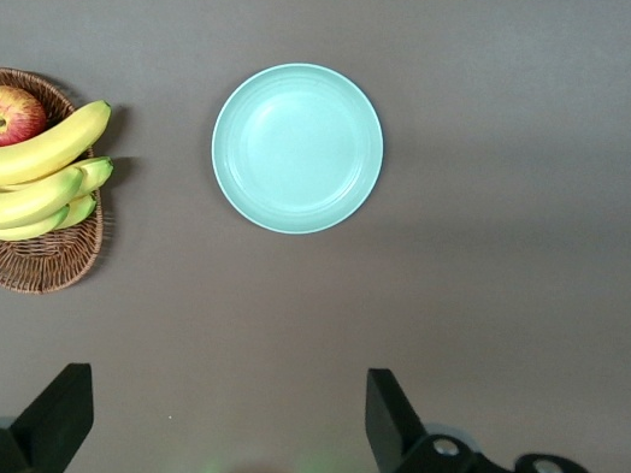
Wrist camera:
When the basket at [45, 264] and the apple at [7, 116] are compared by distance to the camera, the closer is the apple.
The width of the pale mint-green round plate at [296, 135] is 19.9 cm.
